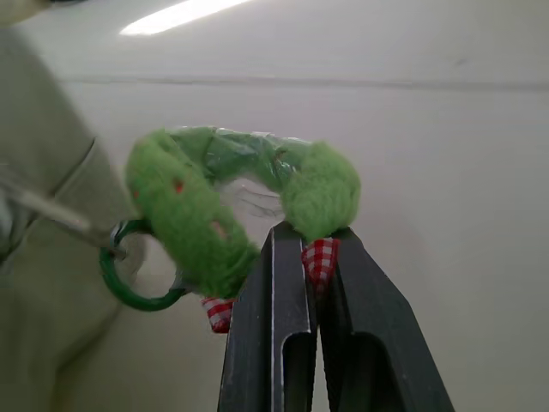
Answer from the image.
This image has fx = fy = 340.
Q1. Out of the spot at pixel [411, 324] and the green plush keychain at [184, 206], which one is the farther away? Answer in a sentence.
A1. Between the spot at pixel [411, 324] and the green plush keychain at [184, 206], the object deeper in the scene is the green plush keychain at [184, 206].

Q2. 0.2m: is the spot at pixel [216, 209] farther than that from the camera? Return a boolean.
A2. false

